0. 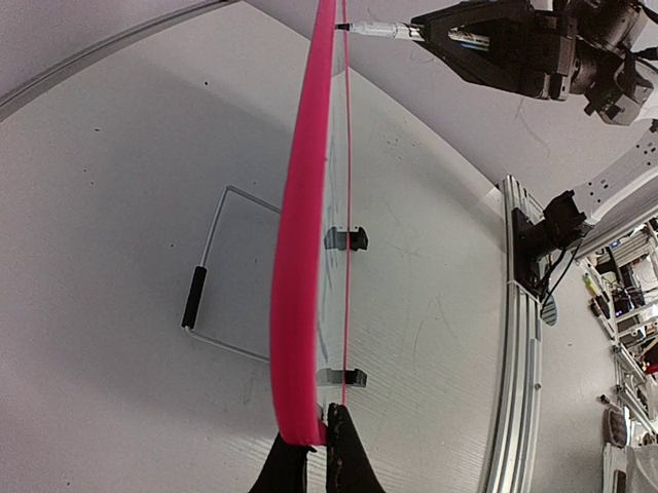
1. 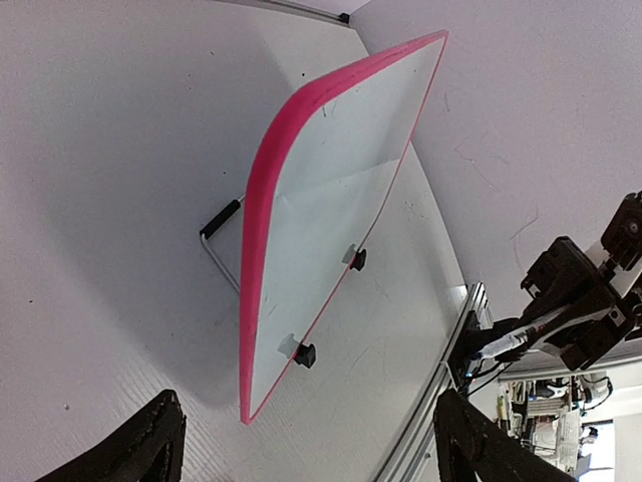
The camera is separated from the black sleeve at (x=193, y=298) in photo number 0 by 11.2 inches.
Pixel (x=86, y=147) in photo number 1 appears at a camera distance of 9.5 inches.
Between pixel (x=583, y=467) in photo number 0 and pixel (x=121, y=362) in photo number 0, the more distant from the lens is pixel (x=583, y=467) in photo number 0.
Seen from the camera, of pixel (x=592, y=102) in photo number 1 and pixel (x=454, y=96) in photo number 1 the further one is pixel (x=454, y=96) in photo number 1.
